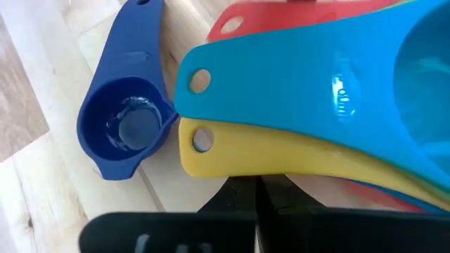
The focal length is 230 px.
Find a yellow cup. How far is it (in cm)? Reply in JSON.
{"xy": [282, 158], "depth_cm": 7.7}
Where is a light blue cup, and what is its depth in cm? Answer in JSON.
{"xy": [330, 83], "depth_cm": 6.9}
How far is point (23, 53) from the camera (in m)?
0.177
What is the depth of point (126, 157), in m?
0.121
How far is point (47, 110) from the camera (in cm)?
15.9
